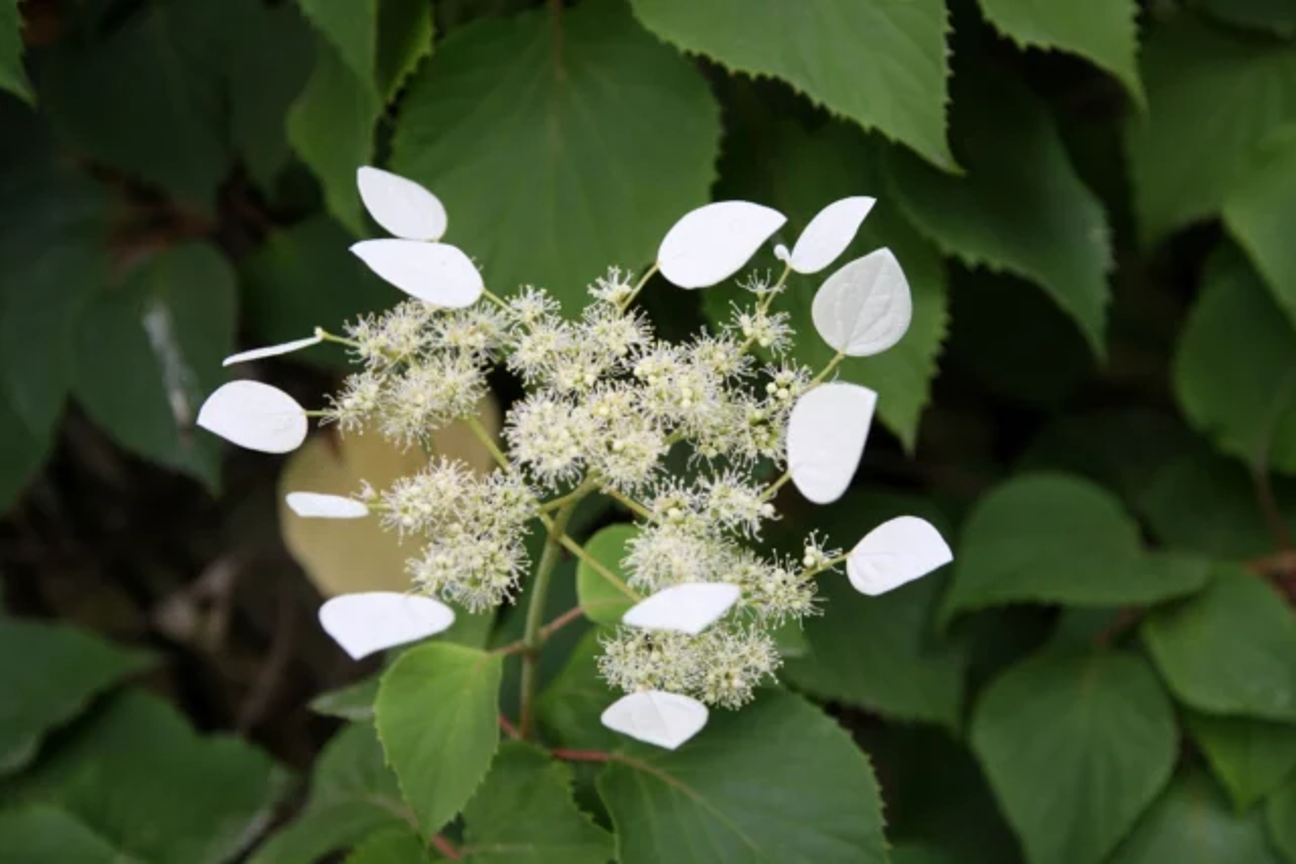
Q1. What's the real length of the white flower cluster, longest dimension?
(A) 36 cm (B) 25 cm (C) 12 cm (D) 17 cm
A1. D

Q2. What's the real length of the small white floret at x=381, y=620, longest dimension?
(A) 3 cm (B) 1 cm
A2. A

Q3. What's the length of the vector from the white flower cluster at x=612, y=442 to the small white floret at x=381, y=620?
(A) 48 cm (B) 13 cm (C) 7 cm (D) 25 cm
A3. C

